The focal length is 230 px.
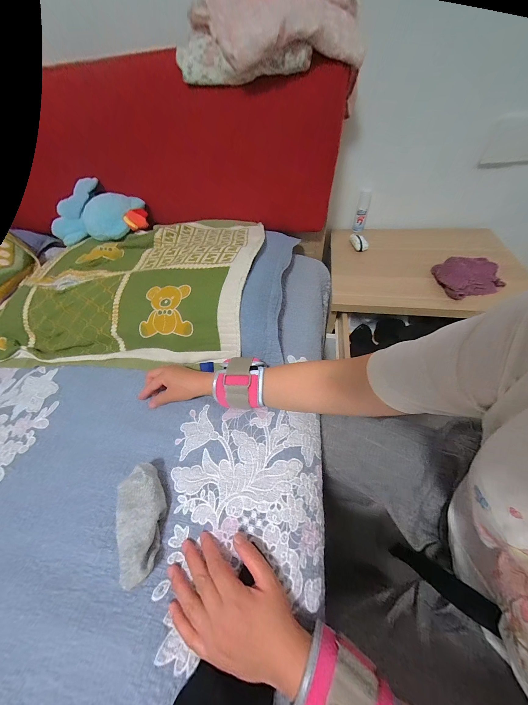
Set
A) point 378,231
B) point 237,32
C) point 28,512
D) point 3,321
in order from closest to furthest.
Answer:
point 28,512, point 237,32, point 3,321, point 378,231

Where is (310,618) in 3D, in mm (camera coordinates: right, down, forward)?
(56, 318, 274)

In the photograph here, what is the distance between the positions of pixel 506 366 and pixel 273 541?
1.036 feet

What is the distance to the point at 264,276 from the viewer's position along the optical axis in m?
0.478

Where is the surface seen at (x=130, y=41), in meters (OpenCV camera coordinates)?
(-0.298, -0.690, 0.508)

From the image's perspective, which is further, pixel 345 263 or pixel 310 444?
pixel 345 263

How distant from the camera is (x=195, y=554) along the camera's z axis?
11.22 inches

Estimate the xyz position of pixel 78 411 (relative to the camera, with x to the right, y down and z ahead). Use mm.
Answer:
(-344, 109, 424)

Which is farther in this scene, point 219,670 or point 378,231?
point 378,231

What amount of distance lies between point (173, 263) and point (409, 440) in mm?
590

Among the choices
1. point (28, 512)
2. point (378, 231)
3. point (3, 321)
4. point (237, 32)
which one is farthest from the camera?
point (378, 231)

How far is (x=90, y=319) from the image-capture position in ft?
1.570

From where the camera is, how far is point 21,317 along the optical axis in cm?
52.1

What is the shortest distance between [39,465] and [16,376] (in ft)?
0.756

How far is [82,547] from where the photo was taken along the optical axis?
30.3 cm

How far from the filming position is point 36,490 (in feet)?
1.152

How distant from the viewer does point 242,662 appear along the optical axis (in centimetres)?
23.0

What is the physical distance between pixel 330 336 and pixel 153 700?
2.233 feet

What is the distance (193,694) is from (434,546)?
16.13 inches

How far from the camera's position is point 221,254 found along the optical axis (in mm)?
489

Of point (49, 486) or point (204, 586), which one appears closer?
point (204, 586)

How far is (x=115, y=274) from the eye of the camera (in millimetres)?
504

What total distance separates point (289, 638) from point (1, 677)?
30.9 centimetres
